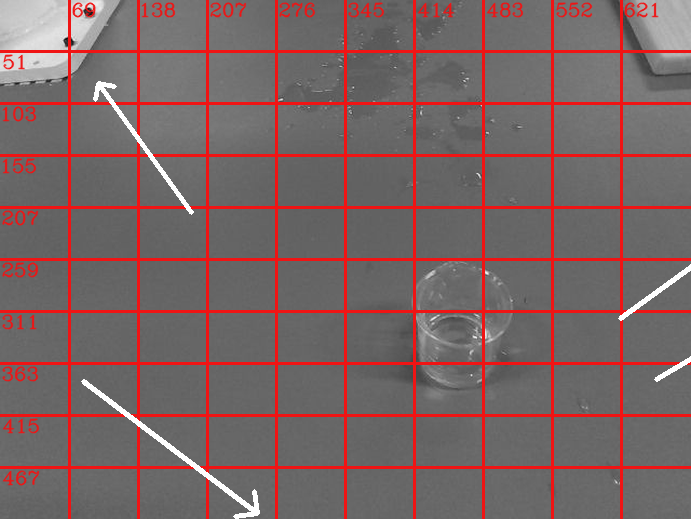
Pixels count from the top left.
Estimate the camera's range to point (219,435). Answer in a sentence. It's about 29.4 cm away.
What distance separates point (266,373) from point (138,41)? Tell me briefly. 44.9 cm or so.
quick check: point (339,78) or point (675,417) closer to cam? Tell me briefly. Should be point (675,417).
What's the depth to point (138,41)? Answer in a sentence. I'd estimate 56.8 cm.
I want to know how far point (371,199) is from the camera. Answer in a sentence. That's 38.5 cm.
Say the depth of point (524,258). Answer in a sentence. That's 33.7 cm.
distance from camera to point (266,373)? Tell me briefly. Approximately 31.3 cm.
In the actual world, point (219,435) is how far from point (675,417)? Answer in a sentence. It comes to 25.4 cm.
